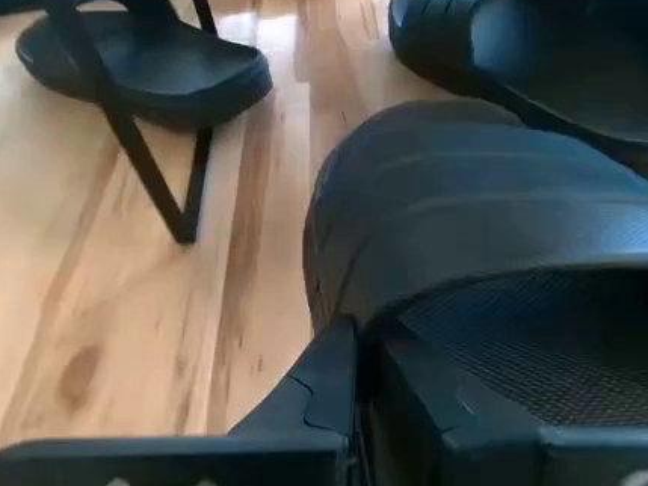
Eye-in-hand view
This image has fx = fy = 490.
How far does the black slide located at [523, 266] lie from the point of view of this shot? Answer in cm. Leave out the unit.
8.6
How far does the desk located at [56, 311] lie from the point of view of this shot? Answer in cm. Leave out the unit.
24.8
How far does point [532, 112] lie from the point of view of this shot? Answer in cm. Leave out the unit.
26.7
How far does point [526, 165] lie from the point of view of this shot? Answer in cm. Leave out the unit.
11.4
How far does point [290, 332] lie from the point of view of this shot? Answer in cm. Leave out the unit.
22.2
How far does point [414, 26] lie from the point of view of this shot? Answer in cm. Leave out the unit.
32.5
